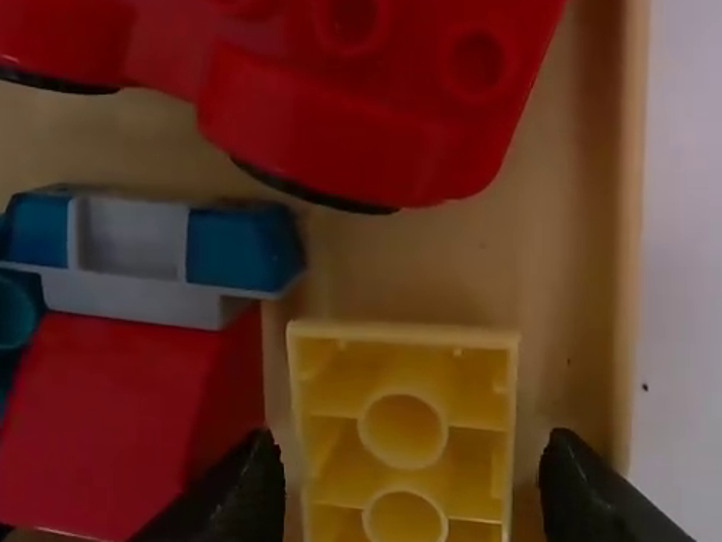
Prompt: The point at (167, 539) is how far from the yellow plastic block seen at (406, 477)?
[A] 1.5 inches
[B] 1.0 inches
Response: A

Prompt: Distance, the point at (419, 301) to the point at (69, 516)?
[A] 2.5 inches
[B] 1.3 inches
Response: A

Prompt: Calculate the distance from the point at (23, 402) to the point at (625, 264).
[A] 1.2 inches
[B] 0.7 inches
[C] 3.6 inches
[D] 2.1 inches
Response: C

Prompt: Need to know if the yellow plastic block seen at (406, 477) is further from the camera than the point at (167, 539).
[A] Yes
[B] No
Response: A

Prompt: How far is the point at (625, 264) from where the picture was taken?
[A] 1.3 inches
[B] 3.3 inches
[C] 2.1 inches
[D] 0.8 inches
Response: B

Prompt: depth of the point at (419, 301)
[A] 7.8 inches
[B] 4.1 inches
Response: B

